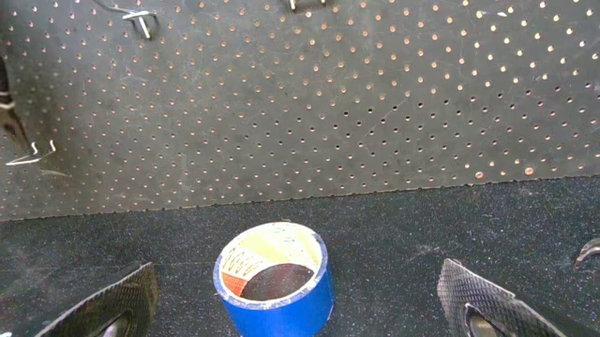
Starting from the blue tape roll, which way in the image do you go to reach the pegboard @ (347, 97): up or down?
up
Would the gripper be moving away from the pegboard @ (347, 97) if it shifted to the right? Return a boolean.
false
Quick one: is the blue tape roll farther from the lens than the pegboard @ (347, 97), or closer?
closer
